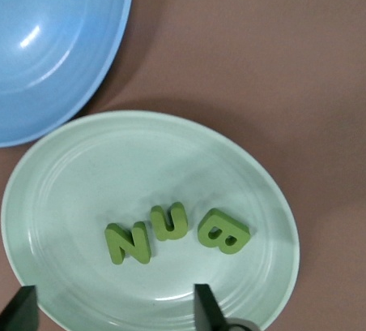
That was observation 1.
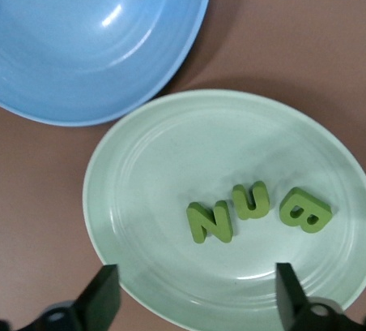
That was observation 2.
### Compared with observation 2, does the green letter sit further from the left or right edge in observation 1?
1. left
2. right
2.

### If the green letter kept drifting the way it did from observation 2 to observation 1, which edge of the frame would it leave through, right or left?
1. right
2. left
2.

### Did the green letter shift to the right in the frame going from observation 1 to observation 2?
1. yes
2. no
1.

